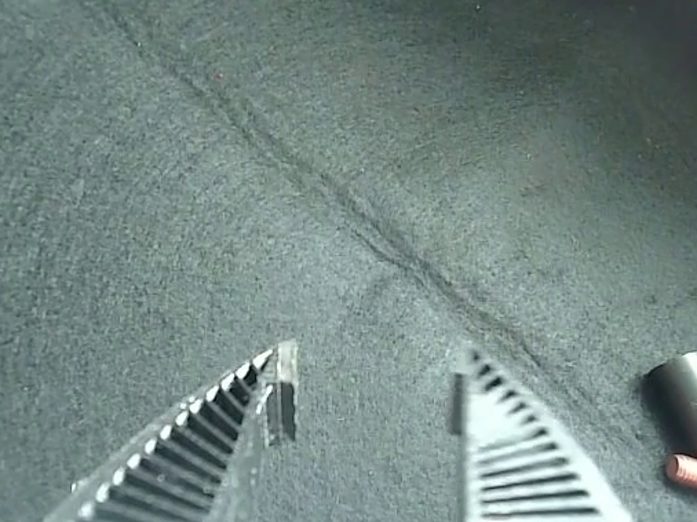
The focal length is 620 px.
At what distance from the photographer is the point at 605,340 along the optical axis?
8.09 inches

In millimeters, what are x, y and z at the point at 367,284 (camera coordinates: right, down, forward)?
(6, 7, 198)

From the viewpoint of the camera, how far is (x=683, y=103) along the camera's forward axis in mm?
268

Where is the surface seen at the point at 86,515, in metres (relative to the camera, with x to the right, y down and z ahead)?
(-0.034, 0.033, 0.082)

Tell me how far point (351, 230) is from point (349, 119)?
4.6 centimetres

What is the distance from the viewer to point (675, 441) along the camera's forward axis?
20.0 cm

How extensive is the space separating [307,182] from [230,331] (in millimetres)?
58

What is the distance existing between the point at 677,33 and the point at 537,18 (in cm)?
7.4

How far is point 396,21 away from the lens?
24.4 cm

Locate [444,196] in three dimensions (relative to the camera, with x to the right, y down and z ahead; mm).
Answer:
(33, -22, 216)

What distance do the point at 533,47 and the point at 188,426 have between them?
216 mm

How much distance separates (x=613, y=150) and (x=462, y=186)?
69 mm

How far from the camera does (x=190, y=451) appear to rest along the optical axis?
0.10 metres

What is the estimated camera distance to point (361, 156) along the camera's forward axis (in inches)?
8.57

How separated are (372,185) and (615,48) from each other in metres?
0.14

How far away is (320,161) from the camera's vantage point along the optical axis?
214 mm

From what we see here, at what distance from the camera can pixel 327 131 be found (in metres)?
0.22

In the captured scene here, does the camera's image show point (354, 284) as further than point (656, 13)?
No

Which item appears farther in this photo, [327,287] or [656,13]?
[656,13]

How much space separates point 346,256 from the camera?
199 mm
